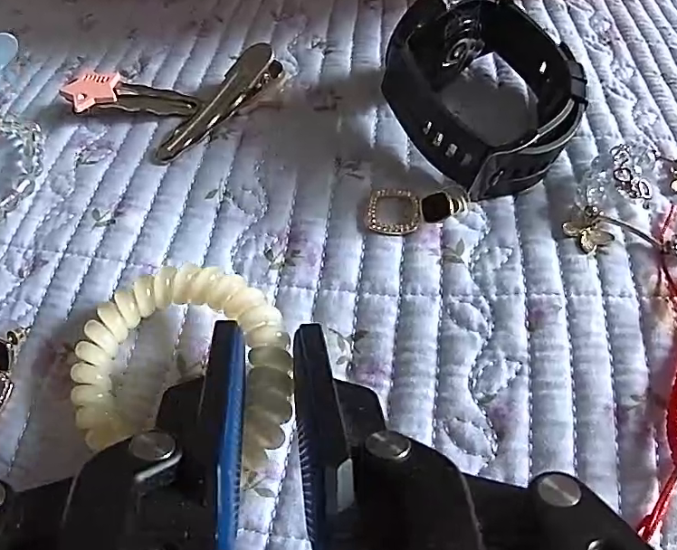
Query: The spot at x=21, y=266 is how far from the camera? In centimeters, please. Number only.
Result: 15.1
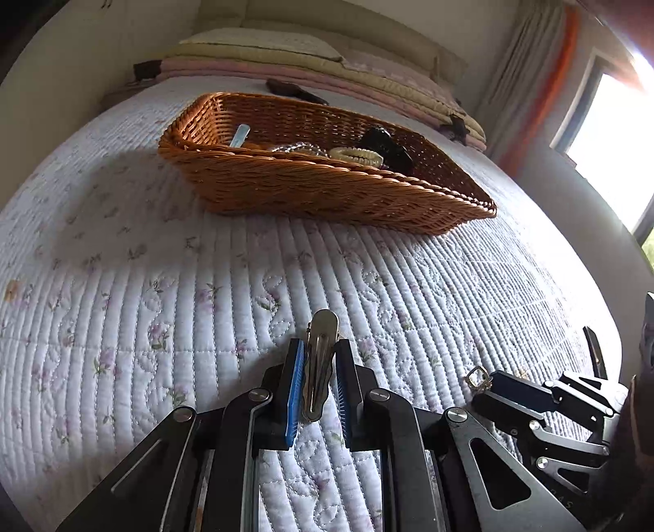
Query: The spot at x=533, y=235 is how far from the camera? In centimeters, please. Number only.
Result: 43.3
